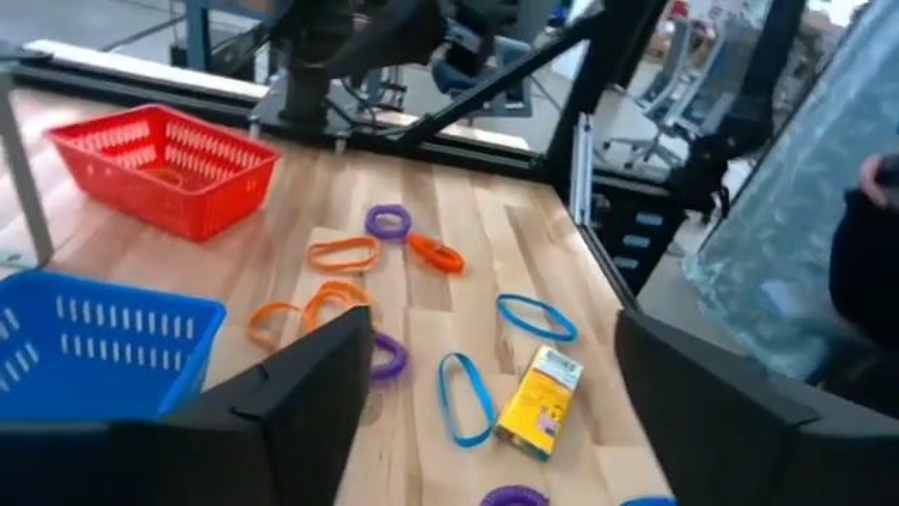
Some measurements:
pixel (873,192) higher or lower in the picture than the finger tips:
higher
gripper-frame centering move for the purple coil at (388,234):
left 8 cm; down 8 cm
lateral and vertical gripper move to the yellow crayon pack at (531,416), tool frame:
right 4 cm; down 15 cm
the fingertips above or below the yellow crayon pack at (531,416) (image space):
above
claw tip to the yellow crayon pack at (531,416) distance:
22 cm
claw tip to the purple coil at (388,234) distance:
36 cm
